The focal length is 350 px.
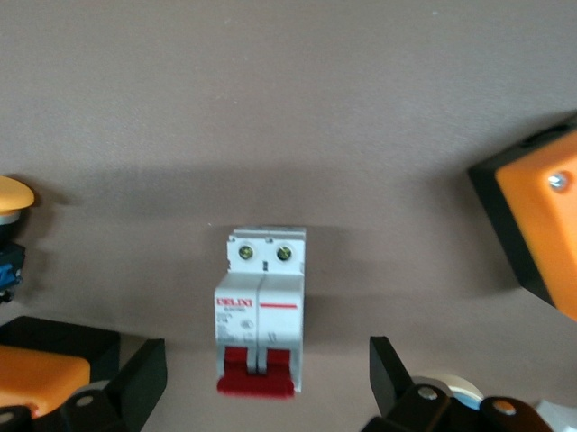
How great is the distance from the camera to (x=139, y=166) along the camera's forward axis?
0.201 m

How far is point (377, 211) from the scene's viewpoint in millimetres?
194

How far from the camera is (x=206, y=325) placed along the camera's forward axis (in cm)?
21.4

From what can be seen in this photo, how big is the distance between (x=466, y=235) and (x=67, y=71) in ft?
0.792

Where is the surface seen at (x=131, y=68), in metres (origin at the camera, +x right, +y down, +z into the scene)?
(-0.089, -0.083, 0.192)

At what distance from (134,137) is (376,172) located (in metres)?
0.138

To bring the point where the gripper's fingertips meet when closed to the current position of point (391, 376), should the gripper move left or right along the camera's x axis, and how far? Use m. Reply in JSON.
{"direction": "right", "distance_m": 0.045}

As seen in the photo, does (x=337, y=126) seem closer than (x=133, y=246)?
Yes

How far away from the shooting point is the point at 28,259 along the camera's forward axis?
0.708ft

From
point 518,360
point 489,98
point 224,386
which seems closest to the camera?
point 224,386

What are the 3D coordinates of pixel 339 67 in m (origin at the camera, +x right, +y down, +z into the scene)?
(0.026, -0.079, 0.184)

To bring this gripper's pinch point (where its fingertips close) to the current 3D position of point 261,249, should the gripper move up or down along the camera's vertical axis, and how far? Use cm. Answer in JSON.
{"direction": "up", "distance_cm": 4.5}

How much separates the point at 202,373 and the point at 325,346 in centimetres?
8.0

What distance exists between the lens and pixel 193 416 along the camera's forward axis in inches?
8.87

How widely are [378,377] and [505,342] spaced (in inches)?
4.50

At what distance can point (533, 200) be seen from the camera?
134 millimetres

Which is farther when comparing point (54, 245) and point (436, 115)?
point (54, 245)

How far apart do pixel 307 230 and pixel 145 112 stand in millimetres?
114

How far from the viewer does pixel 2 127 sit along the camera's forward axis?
7.99 inches

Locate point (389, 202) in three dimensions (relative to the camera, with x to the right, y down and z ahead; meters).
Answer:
(0.055, -0.009, 0.193)

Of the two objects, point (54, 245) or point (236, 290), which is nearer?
point (236, 290)

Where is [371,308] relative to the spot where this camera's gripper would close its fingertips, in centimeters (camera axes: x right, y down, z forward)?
(5.8, -0.6, 4.0)

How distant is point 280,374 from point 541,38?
8.05 inches

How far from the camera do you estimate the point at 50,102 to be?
199 mm

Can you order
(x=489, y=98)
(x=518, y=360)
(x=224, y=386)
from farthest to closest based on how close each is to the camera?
(x=518, y=360) → (x=489, y=98) → (x=224, y=386)

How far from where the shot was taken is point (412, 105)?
0.603ft

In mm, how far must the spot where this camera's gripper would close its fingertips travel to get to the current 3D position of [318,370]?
66
